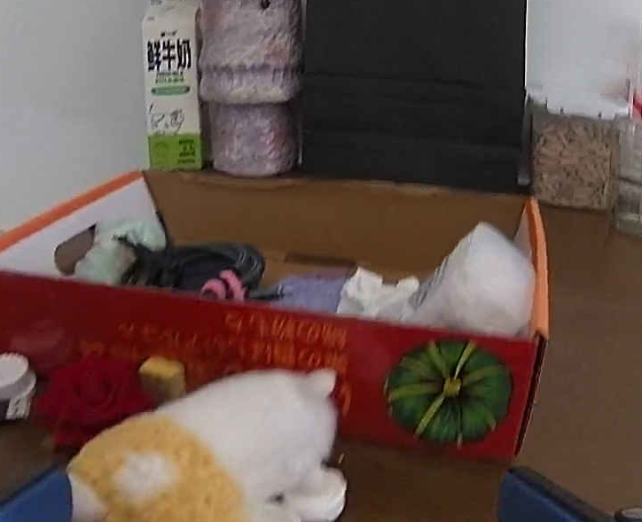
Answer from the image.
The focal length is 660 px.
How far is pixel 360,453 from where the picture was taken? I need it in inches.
12.3 inches
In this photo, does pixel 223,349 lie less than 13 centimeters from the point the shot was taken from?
no
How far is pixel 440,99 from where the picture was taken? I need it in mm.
715 millimeters
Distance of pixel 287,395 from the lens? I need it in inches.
10.4 inches
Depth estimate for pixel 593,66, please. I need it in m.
0.749 meters
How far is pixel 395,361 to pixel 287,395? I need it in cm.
5.8 centimeters
